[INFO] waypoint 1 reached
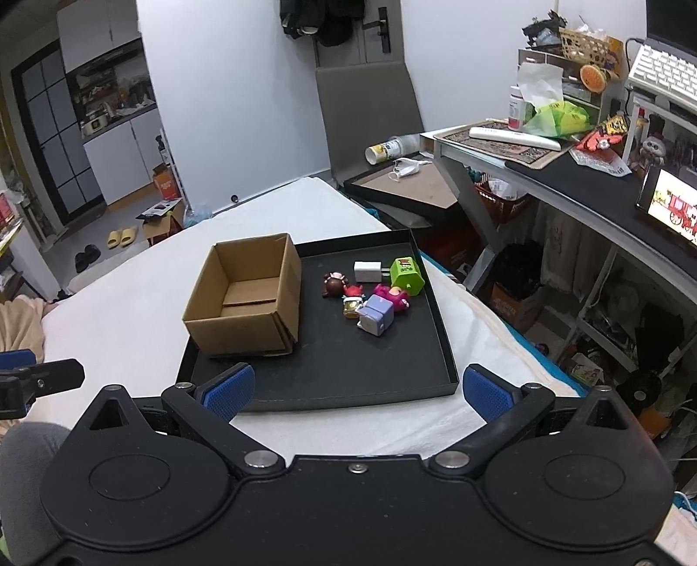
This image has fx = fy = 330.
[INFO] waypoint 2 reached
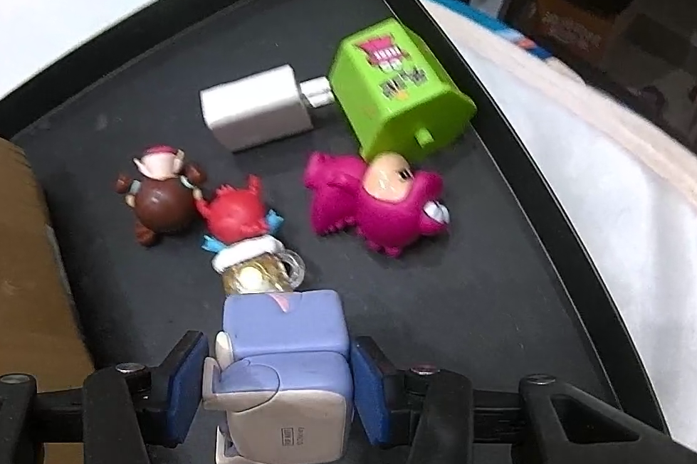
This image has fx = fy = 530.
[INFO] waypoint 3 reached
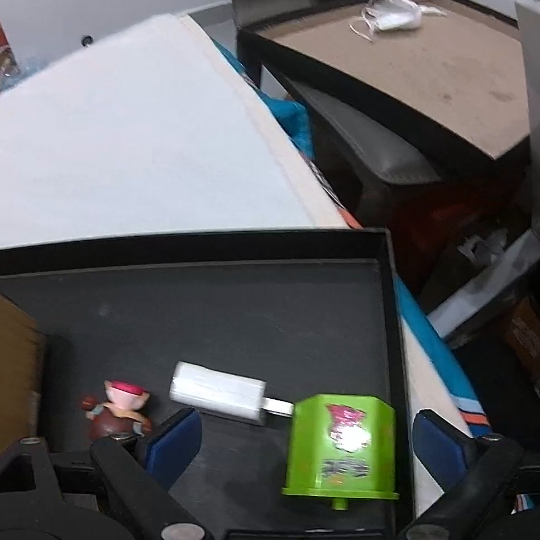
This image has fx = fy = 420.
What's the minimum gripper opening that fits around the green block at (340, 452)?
5.2cm.
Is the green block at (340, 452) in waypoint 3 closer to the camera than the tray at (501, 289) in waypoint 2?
Yes.
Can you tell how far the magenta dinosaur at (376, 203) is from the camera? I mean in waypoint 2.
21.8cm.
